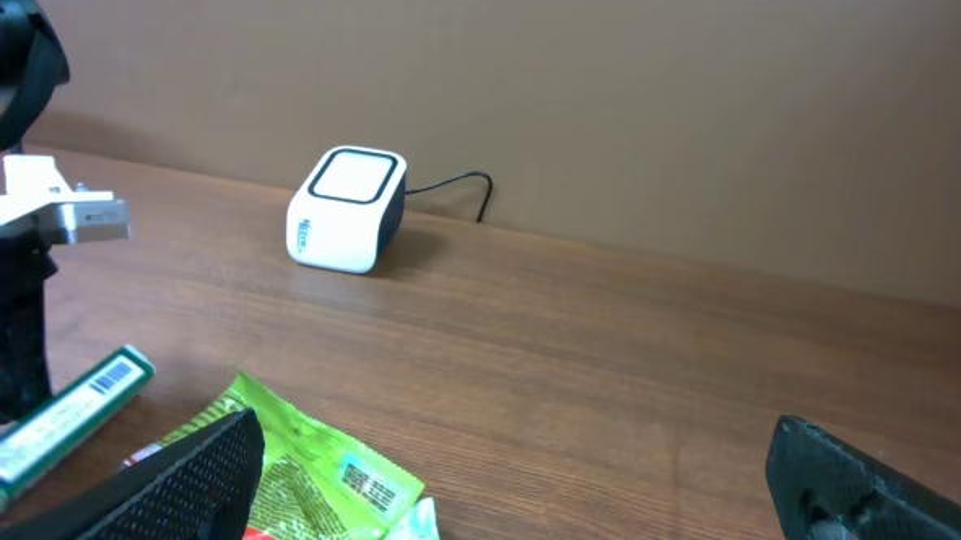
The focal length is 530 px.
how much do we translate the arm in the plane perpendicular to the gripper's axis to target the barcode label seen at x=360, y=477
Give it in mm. Left 79 mm, down 146 mm.
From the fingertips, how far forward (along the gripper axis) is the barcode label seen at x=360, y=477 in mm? 120 mm.
